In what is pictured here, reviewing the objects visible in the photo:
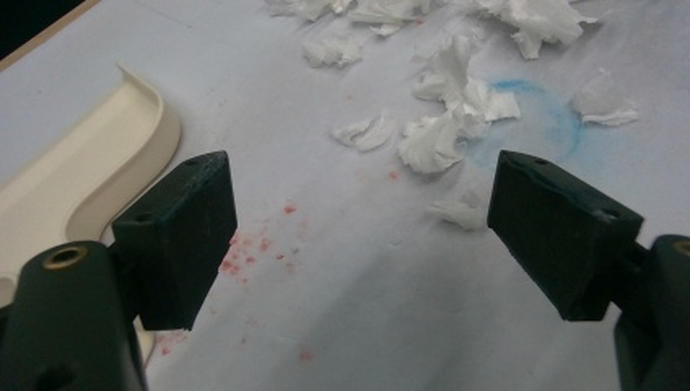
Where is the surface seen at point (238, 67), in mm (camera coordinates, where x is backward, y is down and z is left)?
(-215, -78, 65)

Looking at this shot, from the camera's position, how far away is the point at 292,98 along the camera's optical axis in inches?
7.35

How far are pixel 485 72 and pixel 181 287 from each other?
0.151 m

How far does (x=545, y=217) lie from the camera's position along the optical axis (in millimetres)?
82

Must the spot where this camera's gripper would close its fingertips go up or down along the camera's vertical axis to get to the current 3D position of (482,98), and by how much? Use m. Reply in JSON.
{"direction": "up", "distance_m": 0.037}

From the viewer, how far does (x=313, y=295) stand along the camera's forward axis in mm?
128

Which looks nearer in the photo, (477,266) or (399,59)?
(477,266)

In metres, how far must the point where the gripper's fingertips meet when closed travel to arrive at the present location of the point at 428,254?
0.039

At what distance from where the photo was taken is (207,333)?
0.131 m

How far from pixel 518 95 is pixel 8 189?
282 mm

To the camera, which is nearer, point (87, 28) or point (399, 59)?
point (399, 59)

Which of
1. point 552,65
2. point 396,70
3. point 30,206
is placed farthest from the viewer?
point 30,206

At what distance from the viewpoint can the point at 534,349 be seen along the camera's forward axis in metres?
0.102

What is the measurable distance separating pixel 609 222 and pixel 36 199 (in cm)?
26.1

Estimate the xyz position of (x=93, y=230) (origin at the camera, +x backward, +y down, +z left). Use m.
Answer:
(-0.164, 0.016, 0.118)

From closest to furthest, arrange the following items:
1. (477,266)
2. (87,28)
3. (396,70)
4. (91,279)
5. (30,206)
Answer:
(91,279), (477,266), (396,70), (30,206), (87,28)

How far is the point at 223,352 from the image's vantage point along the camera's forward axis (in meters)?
0.126

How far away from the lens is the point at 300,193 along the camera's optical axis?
15.3 cm

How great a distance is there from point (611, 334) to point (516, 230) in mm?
42

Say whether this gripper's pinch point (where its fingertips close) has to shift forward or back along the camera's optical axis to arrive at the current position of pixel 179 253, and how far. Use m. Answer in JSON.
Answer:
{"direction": "back", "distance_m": 0.033}

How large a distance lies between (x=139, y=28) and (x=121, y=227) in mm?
284

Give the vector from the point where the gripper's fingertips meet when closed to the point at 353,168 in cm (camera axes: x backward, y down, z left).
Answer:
(-4.5, -0.7, 0.1)

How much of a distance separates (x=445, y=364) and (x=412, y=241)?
0.135 ft

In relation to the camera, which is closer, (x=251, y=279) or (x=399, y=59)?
(x=251, y=279)

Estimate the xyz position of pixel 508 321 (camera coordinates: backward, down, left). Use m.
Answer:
(-0.107, 0.038, -0.050)

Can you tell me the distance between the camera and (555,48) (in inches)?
6.17

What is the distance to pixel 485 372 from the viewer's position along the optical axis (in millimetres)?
102
